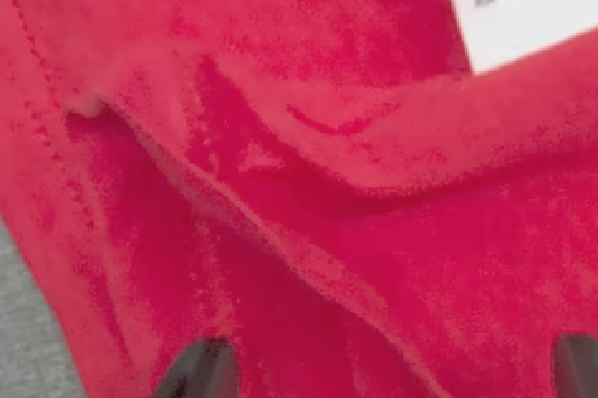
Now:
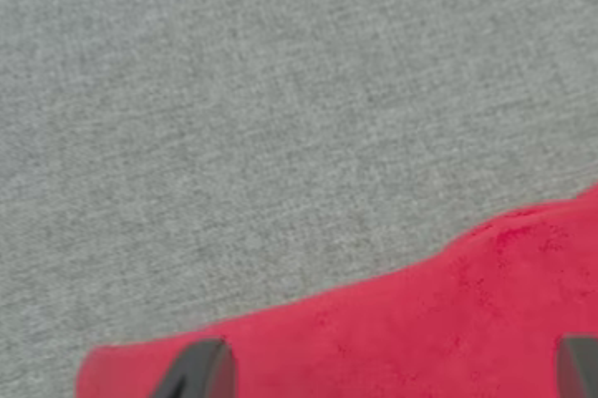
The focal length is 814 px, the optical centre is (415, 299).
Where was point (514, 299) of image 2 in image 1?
out of view
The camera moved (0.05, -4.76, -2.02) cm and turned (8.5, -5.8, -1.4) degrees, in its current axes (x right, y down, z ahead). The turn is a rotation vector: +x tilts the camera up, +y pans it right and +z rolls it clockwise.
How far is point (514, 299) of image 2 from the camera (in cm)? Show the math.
Match in image 1: out of view, so can't triangulate
Depth by eye ≈ 16.9 cm
